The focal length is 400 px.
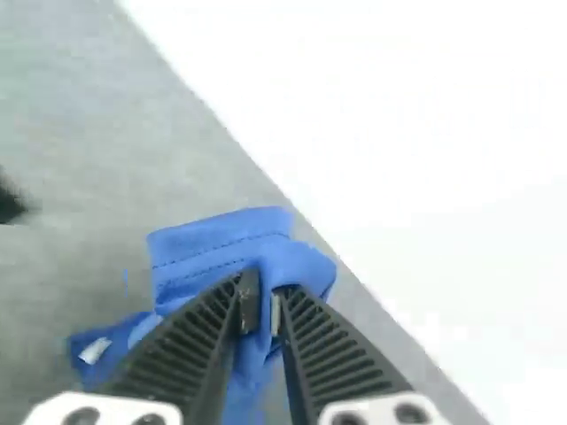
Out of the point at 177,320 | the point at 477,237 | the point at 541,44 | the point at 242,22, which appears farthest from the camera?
the point at 242,22

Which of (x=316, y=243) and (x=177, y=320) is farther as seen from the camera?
(x=316, y=243)

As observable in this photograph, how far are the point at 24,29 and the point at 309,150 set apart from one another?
1.211ft

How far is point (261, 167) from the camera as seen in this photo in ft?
1.823

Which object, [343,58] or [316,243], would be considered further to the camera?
[316,243]

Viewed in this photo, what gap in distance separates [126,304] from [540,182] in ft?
1.335

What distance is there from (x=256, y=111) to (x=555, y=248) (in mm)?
376

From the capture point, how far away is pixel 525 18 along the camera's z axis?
342 mm

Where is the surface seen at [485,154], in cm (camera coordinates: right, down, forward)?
(19.2, -5.8, 40.0)

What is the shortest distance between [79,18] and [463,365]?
0.672 metres

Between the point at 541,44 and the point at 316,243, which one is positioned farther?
the point at 316,243

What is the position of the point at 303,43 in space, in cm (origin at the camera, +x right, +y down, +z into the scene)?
(1.3, -19.3, 45.8)

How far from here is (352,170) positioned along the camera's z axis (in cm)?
48.7

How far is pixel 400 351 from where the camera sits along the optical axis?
1.665 ft

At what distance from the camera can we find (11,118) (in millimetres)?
408

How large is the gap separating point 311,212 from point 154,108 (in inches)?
9.60

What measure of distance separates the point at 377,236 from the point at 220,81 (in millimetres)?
295

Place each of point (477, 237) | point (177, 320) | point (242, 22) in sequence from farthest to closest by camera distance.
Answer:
point (242, 22)
point (477, 237)
point (177, 320)

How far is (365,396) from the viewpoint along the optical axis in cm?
8.0

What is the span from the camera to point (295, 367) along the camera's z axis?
3.67 inches

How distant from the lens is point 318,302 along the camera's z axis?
0.115 meters

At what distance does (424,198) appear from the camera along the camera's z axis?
1.481 feet

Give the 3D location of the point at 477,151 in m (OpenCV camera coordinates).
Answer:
(0.186, -0.062, 0.403)
